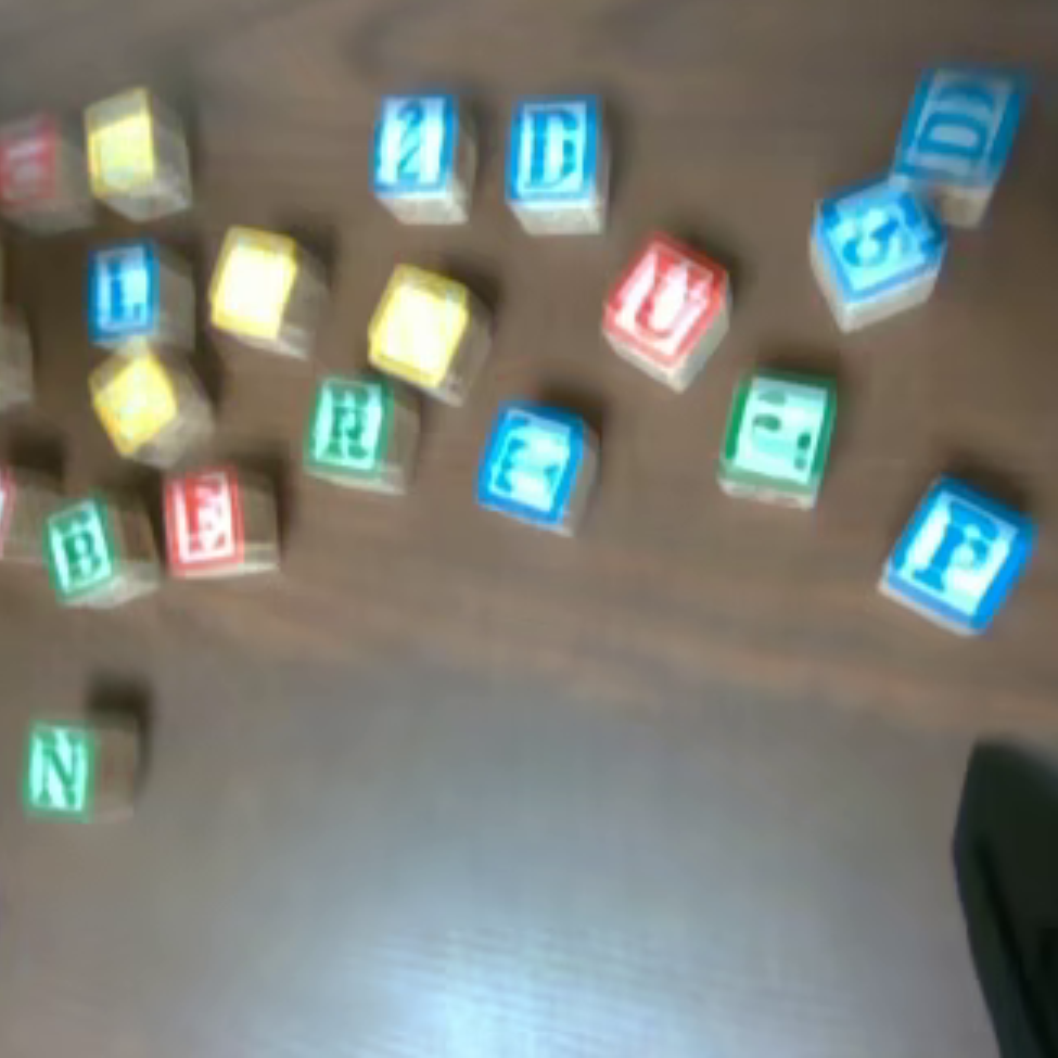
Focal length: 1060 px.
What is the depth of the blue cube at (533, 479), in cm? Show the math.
Physical size ~ 3.8 cm
Edges: (520, 520), (556, 412)
Size in pixels = sqrt((556 - 520)**2 + (520 - 412)**2) = 114 px
Distance from the camera = focal length * physical size / size in pixels = 1060 * 3.8 / 114 = 35.3 cm
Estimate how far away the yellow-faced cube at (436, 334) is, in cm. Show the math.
Physical size ~ 4.1 cm
Edges: (380, 308), (483, 357)
Size in pixels = sqrt((483 - 380)**2 + (357 - 308)**2) = 114 px
Distance from the camera = focal length * physical size / size in pixels = 1060 * 4.1 / 114 = 38.1 cm
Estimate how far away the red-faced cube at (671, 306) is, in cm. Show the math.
Physical size ~ 4.0 cm
Edges: (637, 362), (702, 257)
Size in pixels = sqrt((702 - 637)**2 + (362 - 257)**2) = 123 px
Distance from the camera = focal length * physical size / size in pixels = 1060 * 4.0 / 123 = 34.5 cm
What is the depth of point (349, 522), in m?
0.40
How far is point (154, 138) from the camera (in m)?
0.43
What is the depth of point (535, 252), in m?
0.39
